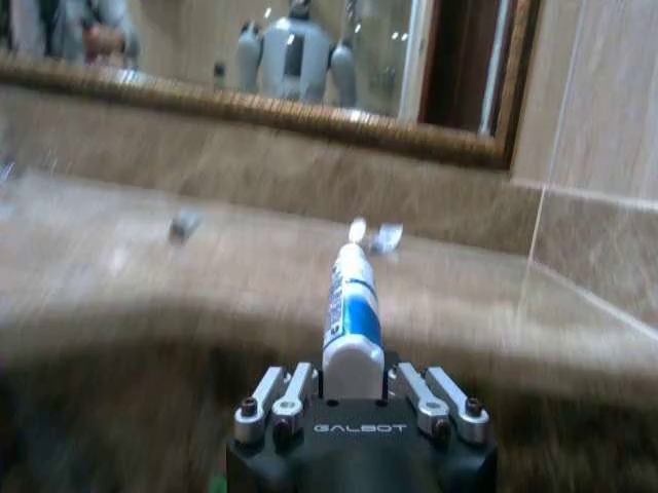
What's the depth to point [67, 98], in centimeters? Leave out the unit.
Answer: 68.9
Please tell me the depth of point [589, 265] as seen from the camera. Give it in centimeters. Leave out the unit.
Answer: 55.7
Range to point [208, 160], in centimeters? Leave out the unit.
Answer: 70.7
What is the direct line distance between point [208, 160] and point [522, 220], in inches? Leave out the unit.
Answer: 26.7
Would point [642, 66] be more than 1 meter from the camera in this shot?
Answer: no
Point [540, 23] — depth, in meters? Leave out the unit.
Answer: 0.665
